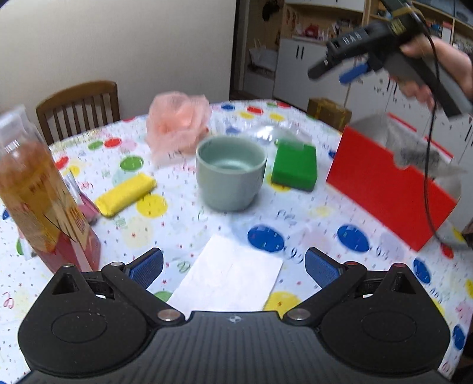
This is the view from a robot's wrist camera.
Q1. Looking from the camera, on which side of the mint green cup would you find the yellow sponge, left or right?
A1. left

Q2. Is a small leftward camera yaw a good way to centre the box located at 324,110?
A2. no

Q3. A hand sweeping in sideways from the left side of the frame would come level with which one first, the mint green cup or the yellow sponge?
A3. the yellow sponge

